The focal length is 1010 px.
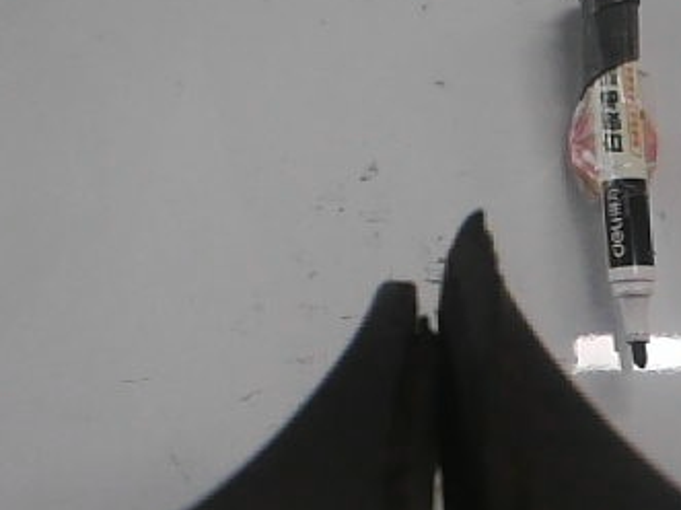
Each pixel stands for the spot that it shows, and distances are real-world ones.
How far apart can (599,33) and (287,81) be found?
0.112 m

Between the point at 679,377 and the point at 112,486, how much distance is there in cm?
18.3

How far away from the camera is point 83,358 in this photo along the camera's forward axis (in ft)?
1.160

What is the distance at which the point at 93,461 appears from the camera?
346 mm

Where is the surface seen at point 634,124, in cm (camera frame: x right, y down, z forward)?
(9.2, -4.0, 30.9)

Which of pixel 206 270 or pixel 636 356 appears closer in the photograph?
pixel 636 356

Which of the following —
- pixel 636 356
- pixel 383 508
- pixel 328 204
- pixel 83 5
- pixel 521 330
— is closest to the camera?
pixel 383 508

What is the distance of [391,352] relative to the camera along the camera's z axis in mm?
105

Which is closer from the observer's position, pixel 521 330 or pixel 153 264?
pixel 521 330

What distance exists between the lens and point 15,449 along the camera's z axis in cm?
35.2

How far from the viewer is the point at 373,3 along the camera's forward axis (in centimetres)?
35.8

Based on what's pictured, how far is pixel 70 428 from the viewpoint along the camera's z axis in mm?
349

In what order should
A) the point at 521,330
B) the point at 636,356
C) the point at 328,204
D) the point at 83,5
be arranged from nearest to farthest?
the point at 521,330 → the point at 636,356 → the point at 328,204 → the point at 83,5

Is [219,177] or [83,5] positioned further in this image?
[83,5]

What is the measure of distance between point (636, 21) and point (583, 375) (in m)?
0.115

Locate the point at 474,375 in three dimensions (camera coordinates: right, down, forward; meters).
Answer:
(0.013, 0.011, 0.098)

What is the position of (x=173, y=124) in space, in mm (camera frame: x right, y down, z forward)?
(-59, -47, 364)

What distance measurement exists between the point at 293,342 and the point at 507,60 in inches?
4.74

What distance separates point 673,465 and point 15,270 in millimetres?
227

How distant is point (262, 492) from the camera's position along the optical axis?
0.078m

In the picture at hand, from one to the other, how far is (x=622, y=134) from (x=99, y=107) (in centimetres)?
18.6

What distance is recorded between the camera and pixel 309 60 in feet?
1.175

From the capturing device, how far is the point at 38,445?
351 mm
